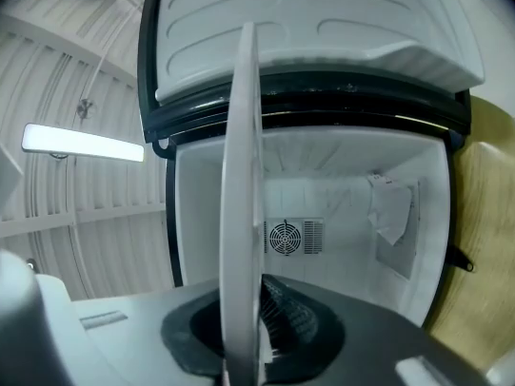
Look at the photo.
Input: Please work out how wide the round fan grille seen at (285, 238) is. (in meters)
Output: approx. 0.058 m
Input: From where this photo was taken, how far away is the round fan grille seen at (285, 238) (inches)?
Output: approx. 10.0 in
